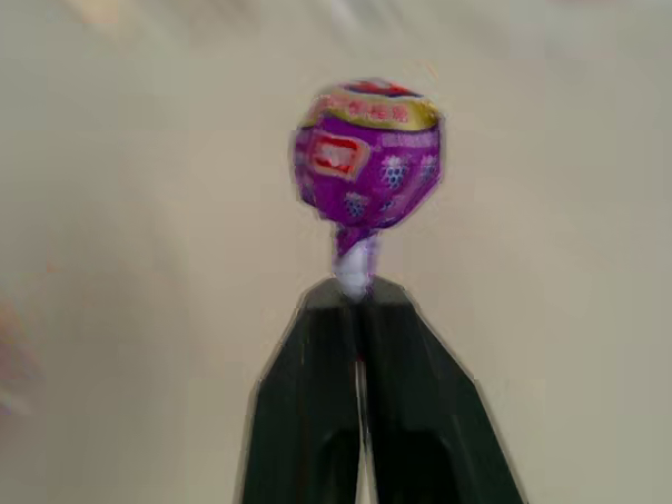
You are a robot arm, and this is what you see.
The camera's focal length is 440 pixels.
Looking at this photo, what's the depth of the point at x=367, y=302 (metres)? 0.082 m.
Find the depth of the purple lollipop located at x=367, y=156. Answer in metres. 0.077 m.
Depth estimate for the point at x=318, y=204, please. Answer in metres. 0.084 m.
What distance separates the point at x=338, y=233 from the camera (metres)? 0.086 m.
From where this photo was taken, how far away is the point at x=343, y=160 (metres)? 0.078 m.
Where along the depth axis is the point at x=417, y=170, counting from the camera (metres)? 0.079 m.
distance camera the point at x=332, y=141
Answer in metres. 0.079 m.
